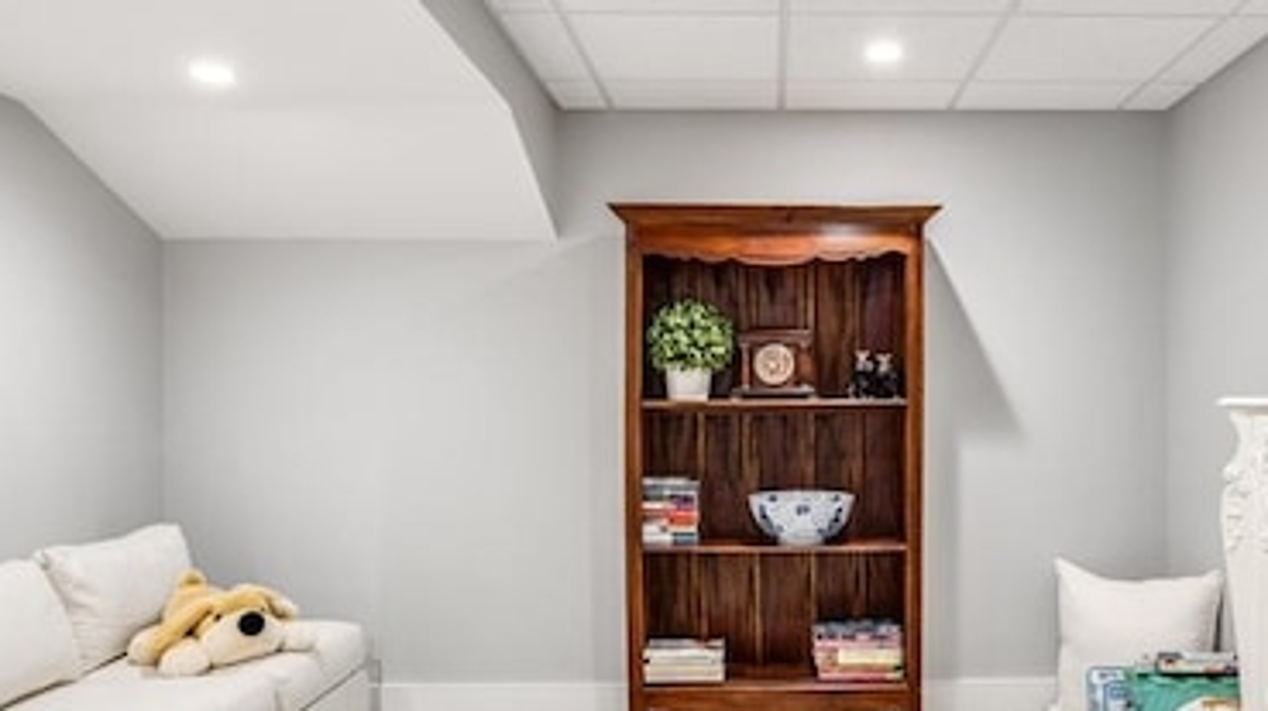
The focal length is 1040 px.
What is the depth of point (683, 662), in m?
3.96
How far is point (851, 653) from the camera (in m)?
3.97
